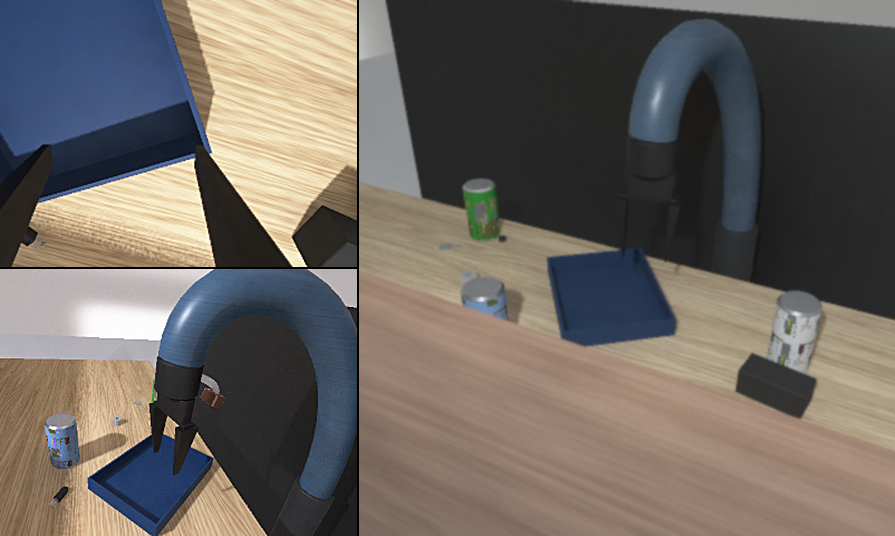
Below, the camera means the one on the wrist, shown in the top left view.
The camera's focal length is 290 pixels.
Prompt: Now find how far the spot at (x=279, y=97) is from the plug at (x=34, y=239).
1. 0.281 metres
2. 0.600 metres
3. 0.193 metres
4. 0.411 metres
Response: 1

Prompt: Guess how far the tray at (x=20, y=12) is from the lens.
1. 0.203 metres
2. 0.077 metres
3. 0.125 metres
4. 0.331 metres
Response: 1

Prompt: Tell me how far into the scene the plug at (x=34, y=239) sits, measured from the camera.
1. 1.447 metres
2. 0.310 metres
3. 0.143 metres
4. 0.669 metres
Response: 2

Prompt: depth of the spot at (x=279, y=97)
1. 0.056 metres
2. 0.156 metres
3. 0.260 metres
4. 0.093 metres
Response: 3

Prompt: How far does the spot at (x=0, y=145) lie from the point of view of this shot?
1. 0.843 metres
2. 0.259 metres
3. 0.384 metres
4. 0.569 metres
Response: 2

Prompt: The spot at (x=237, y=79): less than 0.1 metres from camera?
1. No
2. Yes
Response: 1

Prompt: Which is the more faraway one, the spot at (x=245, y=192) or the spot at (x=4, y=10)?
1. the spot at (x=4, y=10)
2. the spot at (x=245, y=192)
Response: 2

